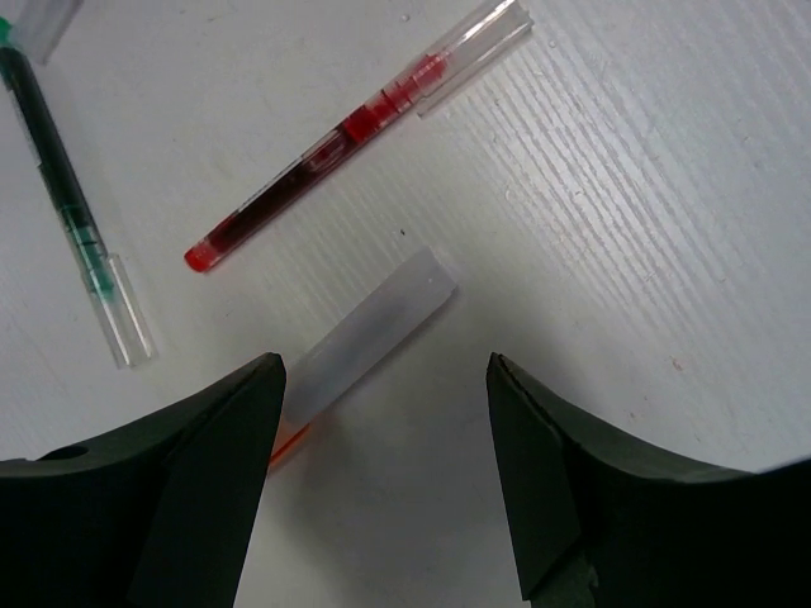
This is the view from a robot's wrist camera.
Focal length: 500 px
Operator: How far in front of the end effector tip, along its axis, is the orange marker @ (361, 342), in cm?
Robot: 2.1 centimeters.
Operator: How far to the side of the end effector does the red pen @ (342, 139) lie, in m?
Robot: Left by 0.015 meters.
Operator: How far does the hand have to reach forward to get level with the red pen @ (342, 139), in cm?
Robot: 6.5 centimeters.
